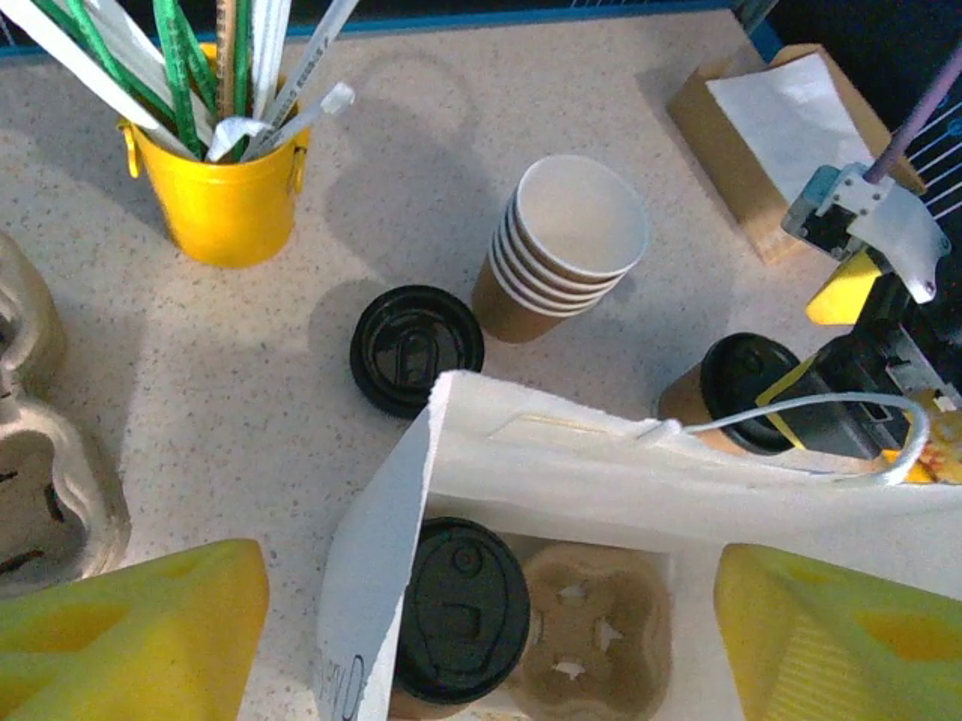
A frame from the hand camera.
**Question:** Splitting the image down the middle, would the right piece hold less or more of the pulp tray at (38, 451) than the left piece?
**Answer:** less

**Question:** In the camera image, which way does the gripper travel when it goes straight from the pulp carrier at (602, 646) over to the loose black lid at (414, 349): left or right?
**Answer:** left

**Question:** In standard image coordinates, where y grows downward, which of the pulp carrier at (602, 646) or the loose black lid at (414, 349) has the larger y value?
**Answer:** the pulp carrier

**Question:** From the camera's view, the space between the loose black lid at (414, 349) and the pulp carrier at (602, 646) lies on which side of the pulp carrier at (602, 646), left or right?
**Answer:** left

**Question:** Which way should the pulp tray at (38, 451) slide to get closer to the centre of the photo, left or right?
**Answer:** right

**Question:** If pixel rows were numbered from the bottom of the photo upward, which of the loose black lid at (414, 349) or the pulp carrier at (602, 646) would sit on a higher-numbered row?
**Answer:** the loose black lid

